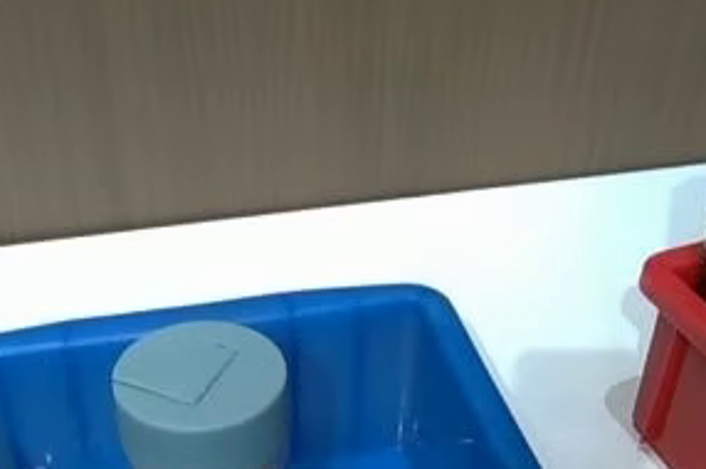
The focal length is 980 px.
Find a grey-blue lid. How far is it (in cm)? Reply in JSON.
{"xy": [198, 386], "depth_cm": 26.4}
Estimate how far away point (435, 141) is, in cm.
50.8
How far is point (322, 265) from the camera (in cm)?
47.3
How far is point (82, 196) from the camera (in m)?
0.480
